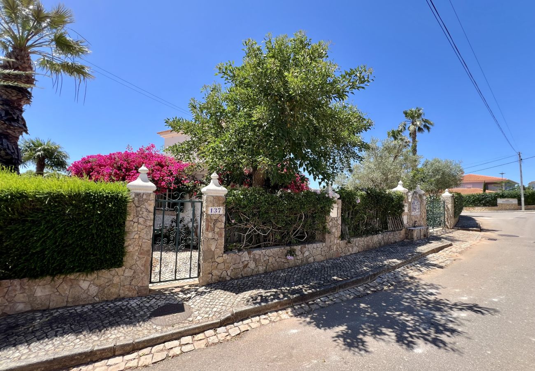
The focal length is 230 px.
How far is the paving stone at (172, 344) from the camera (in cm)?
327.7
